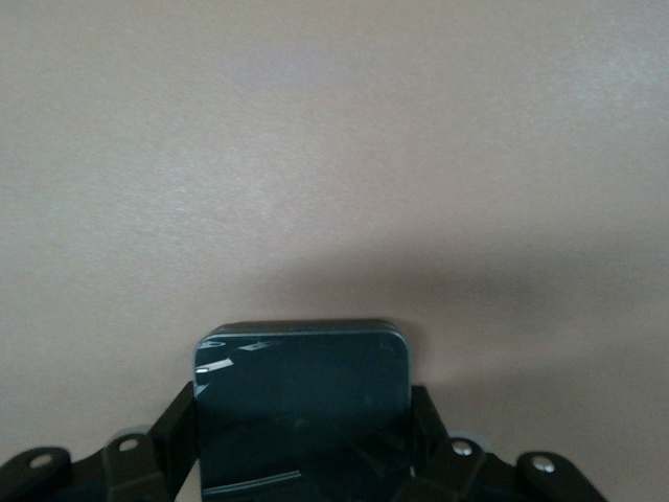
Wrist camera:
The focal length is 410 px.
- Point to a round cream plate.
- not in frame
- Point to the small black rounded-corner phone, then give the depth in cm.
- (302, 402), 13.5 cm
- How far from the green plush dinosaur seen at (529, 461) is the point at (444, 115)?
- not in frame
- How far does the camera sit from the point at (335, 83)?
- 15.1 cm
